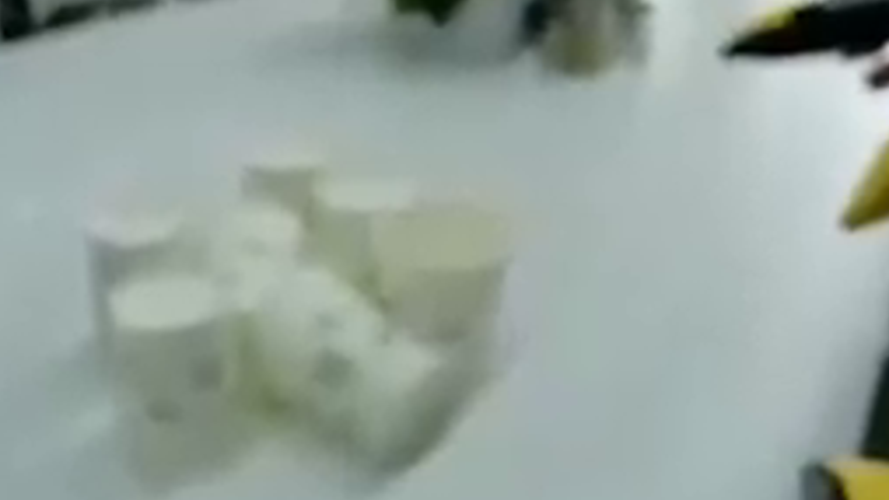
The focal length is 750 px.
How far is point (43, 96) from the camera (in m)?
0.86
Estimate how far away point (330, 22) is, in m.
1.15
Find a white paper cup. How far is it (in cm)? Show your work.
Pixel: (169, 323)
Opposite edges: (113, 351), (236, 351)
Apparent size = 236 - 113 = 123 px
Actual size ~ 5.4 cm
Depth = focal length * actual size / apparent size = 750 * 5.4 / 123 = 32.9 cm
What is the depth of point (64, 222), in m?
0.56
